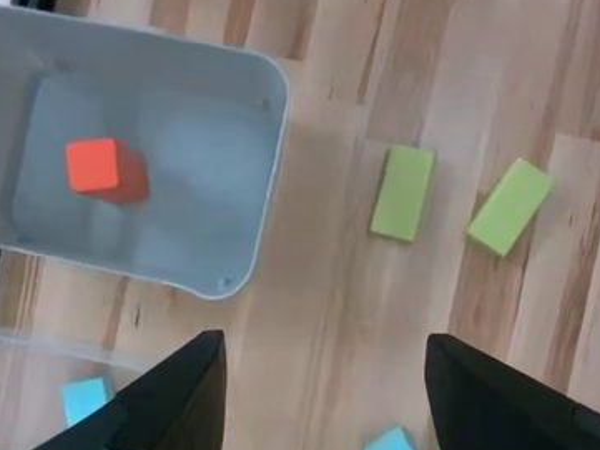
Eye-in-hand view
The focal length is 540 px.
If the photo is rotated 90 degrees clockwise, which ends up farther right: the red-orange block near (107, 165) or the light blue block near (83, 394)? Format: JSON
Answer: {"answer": "the red-orange block"}
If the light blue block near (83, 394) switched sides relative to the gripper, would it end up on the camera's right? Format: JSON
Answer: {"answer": "yes"}
